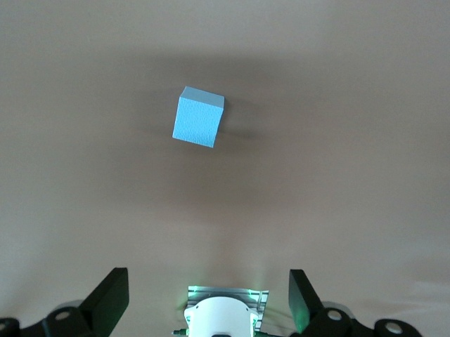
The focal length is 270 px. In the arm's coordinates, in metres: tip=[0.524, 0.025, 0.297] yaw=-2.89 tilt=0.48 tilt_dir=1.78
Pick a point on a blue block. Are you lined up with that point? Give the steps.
Blue block: pixel (200, 108)
Where the gripper would land: (221, 119)
Offset right in the picture ≈ -0.028 m
Offset up in the picture ≈ 0.016 m
Picture right, in the arm's axes = (cos(yaw), sin(yaw)) = (cos(-2.89), sin(-2.89)) = (-0.969, -0.249)
Picture up, in the arm's axes = (-sin(yaw), cos(yaw)) = (0.249, -0.969)
Move = offset right × picture right + offset up × picture up = -0.028 × (-0.969, -0.249) + 0.016 × (0.249, -0.969) = (0.031, -0.009) m
Target = tip + move = (0.524, 0.025) + (0.031, -0.009) = (0.555, 0.016) m
Distance to move = √(0.031² + (-0.009)²) = 0.032 m
Lined up (within 0.02 m)? 0.032 ≥ 0.02, so no
